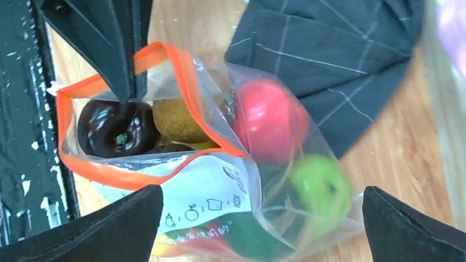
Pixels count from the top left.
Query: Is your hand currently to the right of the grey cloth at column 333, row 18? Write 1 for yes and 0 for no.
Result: 0
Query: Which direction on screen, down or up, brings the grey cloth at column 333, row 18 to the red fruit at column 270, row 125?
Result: down
